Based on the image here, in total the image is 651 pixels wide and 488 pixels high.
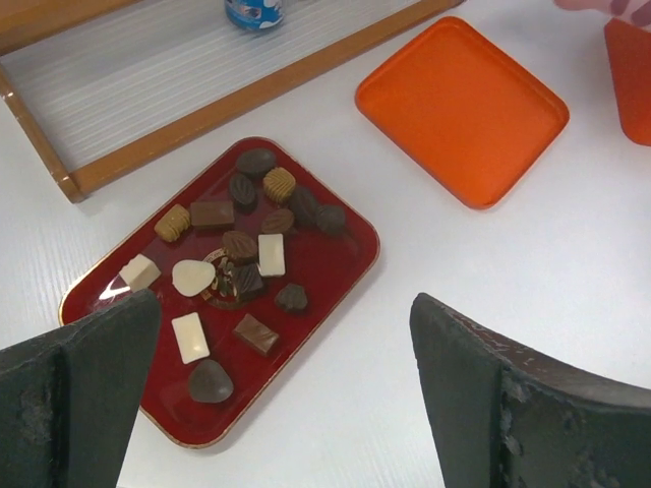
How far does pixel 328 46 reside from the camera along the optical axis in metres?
0.48

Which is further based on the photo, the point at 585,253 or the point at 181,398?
the point at 585,253

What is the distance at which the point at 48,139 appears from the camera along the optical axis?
387mm

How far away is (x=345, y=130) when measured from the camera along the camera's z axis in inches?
17.70

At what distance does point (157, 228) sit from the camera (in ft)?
1.19

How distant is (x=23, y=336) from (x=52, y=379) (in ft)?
1.04

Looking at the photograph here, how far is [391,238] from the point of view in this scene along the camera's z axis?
42.0 cm

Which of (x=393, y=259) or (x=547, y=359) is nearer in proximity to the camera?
(x=547, y=359)

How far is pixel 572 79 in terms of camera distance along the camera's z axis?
53.0 cm

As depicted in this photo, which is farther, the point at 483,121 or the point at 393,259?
the point at 483,121

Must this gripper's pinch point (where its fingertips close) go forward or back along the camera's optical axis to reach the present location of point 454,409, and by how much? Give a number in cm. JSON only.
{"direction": "back", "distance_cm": 4.0}

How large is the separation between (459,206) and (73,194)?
35.6 cm

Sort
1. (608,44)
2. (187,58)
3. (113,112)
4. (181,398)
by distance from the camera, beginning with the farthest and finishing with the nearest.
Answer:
(608,44) > (187,58) > (113,112) > (181,398)

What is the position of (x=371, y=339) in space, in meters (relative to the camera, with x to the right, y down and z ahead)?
(0.040, 0.083, 0.384)

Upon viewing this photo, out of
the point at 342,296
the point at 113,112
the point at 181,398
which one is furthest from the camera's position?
the point at 113,112

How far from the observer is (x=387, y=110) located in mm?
466

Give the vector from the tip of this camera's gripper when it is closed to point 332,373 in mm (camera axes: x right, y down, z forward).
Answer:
(20, 91, 220)

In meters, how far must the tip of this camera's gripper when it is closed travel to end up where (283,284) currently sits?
0.23

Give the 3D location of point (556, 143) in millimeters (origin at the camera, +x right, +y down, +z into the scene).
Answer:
(253, -110, 493)

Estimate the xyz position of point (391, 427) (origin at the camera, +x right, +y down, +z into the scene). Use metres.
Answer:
(0.054, 0.151, 0.363)

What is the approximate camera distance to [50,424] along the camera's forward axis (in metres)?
0.08

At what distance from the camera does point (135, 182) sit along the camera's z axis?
1.282 feet

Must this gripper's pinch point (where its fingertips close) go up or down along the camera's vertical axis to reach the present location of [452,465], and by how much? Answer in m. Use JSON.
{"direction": "down", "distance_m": 0.036}

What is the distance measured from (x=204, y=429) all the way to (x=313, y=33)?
41.1cm

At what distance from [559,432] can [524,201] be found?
436 mm

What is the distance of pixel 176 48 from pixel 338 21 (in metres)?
0.18

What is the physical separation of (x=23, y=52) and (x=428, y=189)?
1.384 ft
